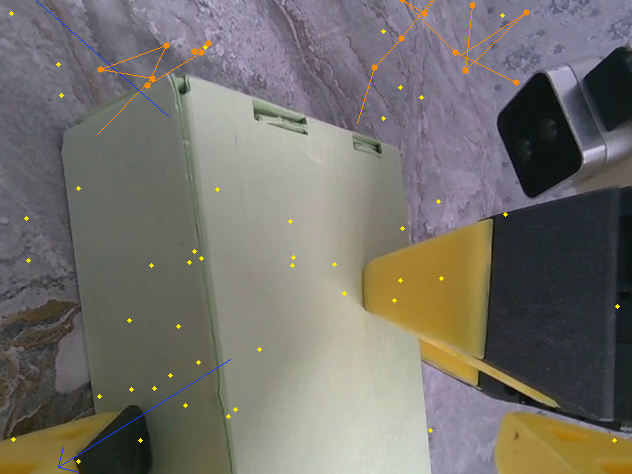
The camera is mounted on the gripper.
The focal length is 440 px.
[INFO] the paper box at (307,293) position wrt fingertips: 0.003 metres left, then 0.021 metres up, then 0.026 metres forward.
